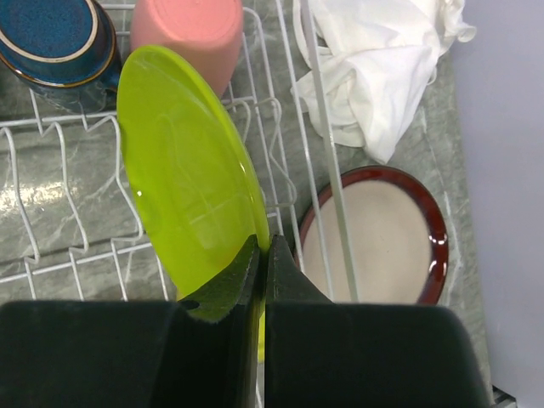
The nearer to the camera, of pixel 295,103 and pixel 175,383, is pixel 175,383.
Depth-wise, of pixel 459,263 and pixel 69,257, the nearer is pixel 69,257.
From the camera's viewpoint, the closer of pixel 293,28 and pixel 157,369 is pixel 157,369.
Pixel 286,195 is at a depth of 34cm.
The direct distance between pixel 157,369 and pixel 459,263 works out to 48cm.
